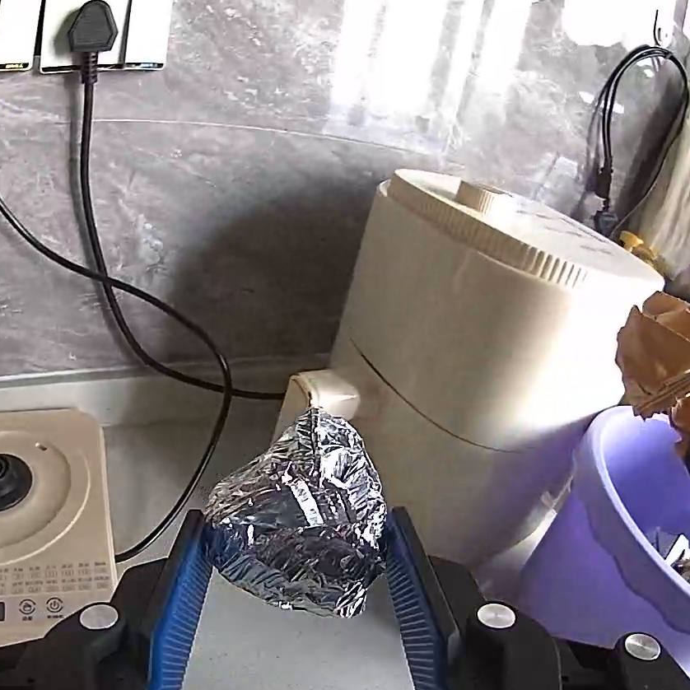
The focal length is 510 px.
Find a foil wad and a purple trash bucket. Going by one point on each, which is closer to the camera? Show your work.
Foil wad: at (296, 519), depth: about 11.5 cm
Purple trash bucket: at (594, 582), depth: about 23.2 cm
Depths: 11.5 < 23.2
Closer: foil wad
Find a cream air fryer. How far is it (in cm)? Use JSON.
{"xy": [470, 370], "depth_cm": 27.2}
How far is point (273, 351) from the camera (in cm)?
47.6
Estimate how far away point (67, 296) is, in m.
0.365
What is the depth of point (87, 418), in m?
0.396
